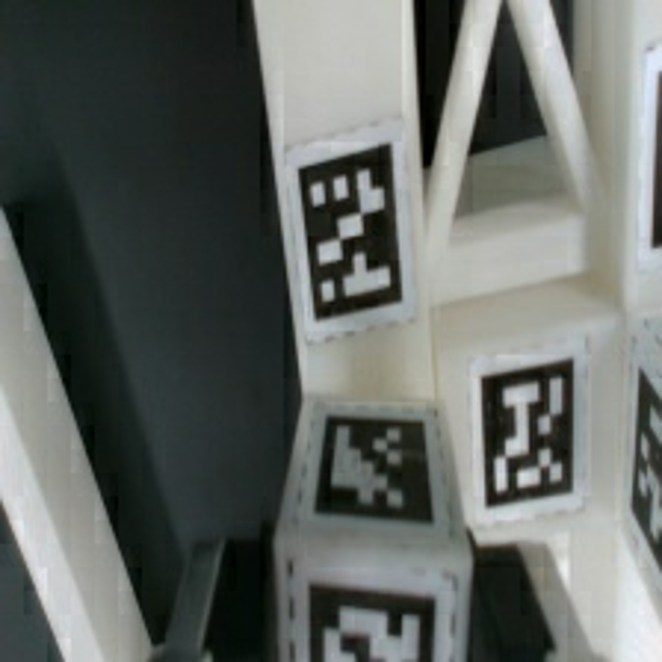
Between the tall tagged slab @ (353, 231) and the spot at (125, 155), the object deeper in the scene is the spot at (125, 155).
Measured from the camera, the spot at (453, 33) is 0.18 metres away.
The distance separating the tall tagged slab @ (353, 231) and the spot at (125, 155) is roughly 0.14 metres.
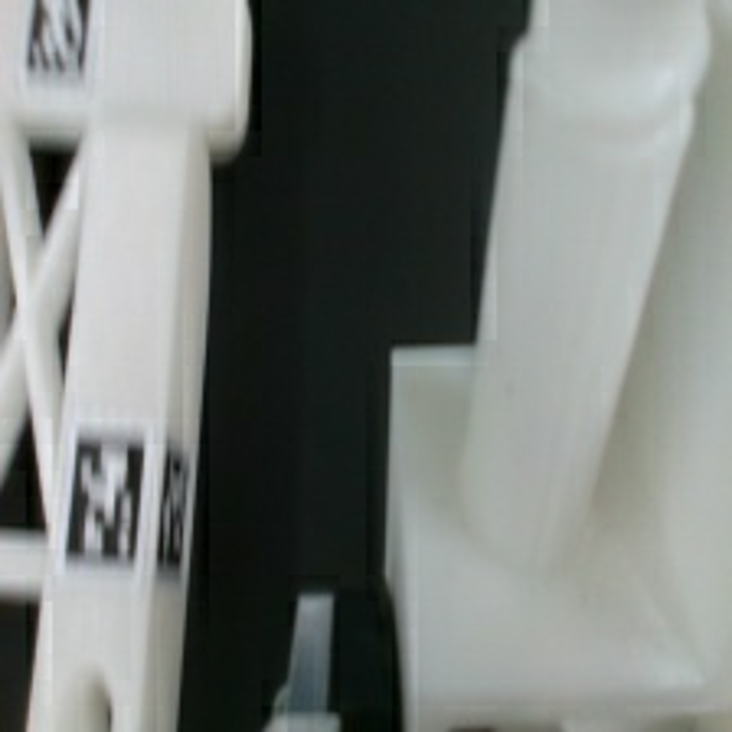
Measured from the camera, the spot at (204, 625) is 0.17 metres away.
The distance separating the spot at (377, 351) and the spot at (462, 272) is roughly 0.03 metres.
